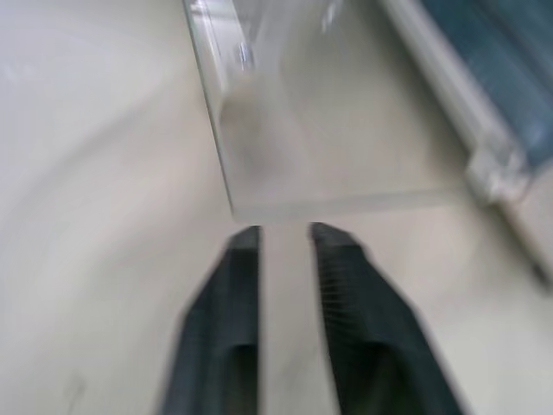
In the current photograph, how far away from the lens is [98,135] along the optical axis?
5.97 inches

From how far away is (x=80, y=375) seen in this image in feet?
0.303

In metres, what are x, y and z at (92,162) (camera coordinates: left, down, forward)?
(0.076, -0.019, 0.143)

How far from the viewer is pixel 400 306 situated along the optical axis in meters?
0.066

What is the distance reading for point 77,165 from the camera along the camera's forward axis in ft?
0.463

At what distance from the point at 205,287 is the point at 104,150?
0.340ft

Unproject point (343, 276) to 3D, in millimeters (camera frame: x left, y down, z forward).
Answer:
(-15, 14, 71)

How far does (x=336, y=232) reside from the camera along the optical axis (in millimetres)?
90

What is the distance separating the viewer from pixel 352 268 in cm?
7.3

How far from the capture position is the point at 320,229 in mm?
92

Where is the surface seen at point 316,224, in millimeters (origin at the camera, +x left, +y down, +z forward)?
(-13, 5, 97)

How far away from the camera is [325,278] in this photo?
0.263 ft

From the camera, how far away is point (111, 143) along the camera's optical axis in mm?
150
